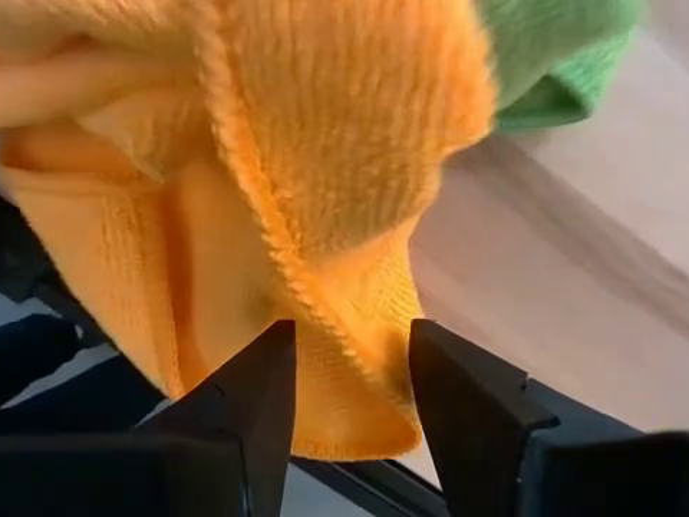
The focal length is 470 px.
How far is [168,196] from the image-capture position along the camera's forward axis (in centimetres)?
10.9

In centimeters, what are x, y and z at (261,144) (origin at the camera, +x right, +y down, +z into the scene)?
(-1.2, -1.6, 6.5)

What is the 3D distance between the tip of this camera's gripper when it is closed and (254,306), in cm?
2.7

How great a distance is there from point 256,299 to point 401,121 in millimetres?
65

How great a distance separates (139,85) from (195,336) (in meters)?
0.070

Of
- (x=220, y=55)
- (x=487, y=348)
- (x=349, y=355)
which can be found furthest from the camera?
(x=487, y=348)

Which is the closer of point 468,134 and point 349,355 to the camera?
point 468,134

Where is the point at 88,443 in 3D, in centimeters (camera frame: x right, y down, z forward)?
(-2.0, 1.4, 3.4)

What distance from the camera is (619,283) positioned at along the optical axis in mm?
133

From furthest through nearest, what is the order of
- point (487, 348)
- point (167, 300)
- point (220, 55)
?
point (487, 348)
point (167, 300)
point (220, 55)

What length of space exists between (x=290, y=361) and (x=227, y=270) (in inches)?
1.35

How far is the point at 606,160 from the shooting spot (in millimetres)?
123

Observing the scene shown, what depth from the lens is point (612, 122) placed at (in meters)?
0.120

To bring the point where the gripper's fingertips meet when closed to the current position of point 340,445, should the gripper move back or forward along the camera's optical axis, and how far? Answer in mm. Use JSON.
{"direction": "forward", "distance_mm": 20}

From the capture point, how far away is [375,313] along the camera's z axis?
10.4 centimetres

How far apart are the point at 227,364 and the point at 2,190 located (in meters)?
0.095

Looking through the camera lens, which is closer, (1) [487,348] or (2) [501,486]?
(2) [501,486]

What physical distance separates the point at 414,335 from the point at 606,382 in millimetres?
76

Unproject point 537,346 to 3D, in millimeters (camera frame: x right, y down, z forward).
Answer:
(56, 26, 140)

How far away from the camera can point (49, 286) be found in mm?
134

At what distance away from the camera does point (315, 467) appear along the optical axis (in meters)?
0.155

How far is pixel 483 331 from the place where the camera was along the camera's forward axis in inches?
5.47

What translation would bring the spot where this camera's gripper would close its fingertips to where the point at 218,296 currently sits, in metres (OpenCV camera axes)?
(-0.036, -0.009, 0.007)

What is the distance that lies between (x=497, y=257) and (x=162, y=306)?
9.2cm

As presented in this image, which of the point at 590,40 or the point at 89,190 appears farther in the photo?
the point at 89,190

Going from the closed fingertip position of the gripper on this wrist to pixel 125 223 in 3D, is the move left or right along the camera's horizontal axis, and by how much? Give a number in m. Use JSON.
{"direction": "left", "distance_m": 0.057}

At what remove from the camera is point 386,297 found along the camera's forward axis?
10.9 centimetres
